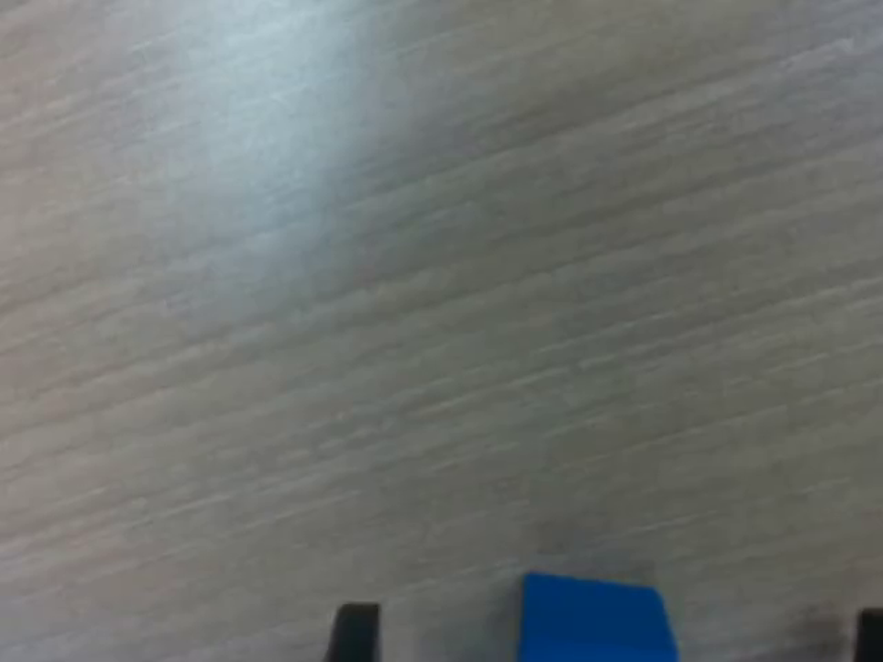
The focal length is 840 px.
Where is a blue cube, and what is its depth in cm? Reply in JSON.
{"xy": [574, 619], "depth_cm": 14.7}
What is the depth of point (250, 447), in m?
0.171
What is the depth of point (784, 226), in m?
0.153
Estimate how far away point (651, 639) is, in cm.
14.3
